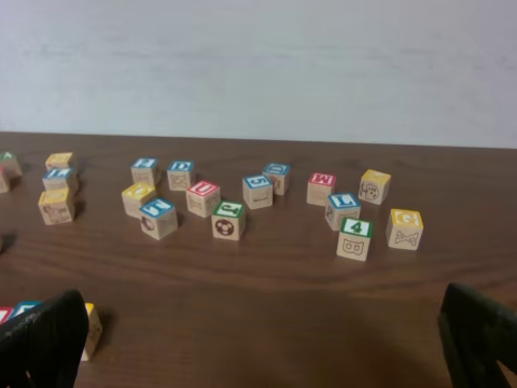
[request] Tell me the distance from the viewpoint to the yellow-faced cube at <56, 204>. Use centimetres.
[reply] 39.7 cm.
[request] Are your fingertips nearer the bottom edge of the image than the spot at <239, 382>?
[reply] No.
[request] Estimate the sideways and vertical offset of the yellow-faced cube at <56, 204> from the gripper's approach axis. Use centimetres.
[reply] Left 23.1 cm; down 10.6 cm.
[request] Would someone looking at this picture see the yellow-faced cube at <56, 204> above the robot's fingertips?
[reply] Yes.
